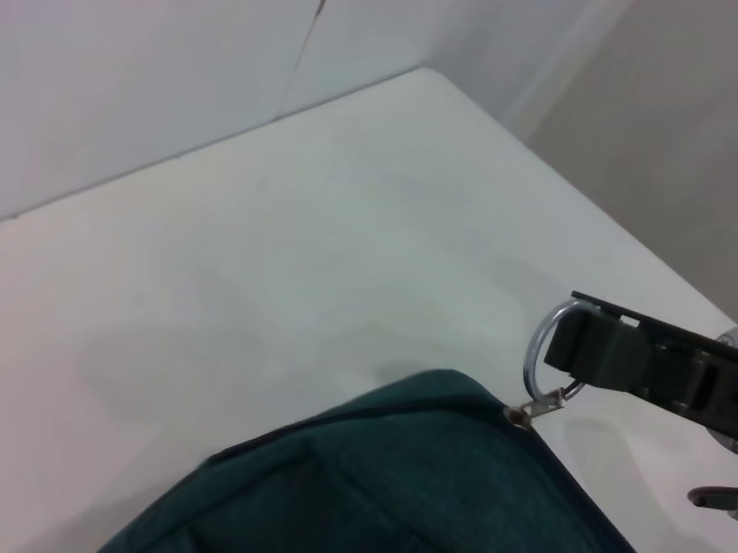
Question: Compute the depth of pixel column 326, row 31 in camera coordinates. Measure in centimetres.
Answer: 55 cm.

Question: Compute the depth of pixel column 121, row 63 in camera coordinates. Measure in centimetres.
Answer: 40 cm.

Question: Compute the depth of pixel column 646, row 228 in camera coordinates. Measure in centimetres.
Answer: 144 cm.

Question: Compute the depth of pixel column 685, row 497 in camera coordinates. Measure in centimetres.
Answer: 54 cm.

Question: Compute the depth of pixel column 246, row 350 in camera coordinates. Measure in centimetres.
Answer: 45 cm.

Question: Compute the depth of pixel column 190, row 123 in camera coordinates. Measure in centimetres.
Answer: 51 cm.

